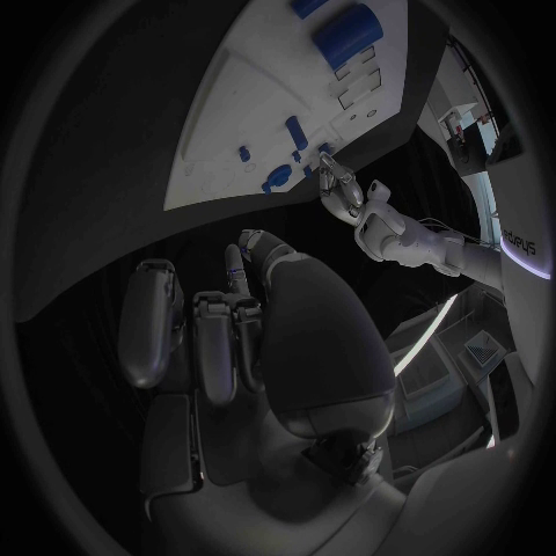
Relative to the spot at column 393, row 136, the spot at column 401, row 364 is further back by 764 mm.
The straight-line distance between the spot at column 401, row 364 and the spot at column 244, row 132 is 1786 mm.
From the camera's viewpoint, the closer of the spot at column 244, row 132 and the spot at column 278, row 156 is the spot at column 244, row 132.
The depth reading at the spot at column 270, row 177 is 318 mm.
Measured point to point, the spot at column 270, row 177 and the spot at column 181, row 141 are 220 mm apart.
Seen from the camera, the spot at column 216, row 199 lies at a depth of 300 mm.
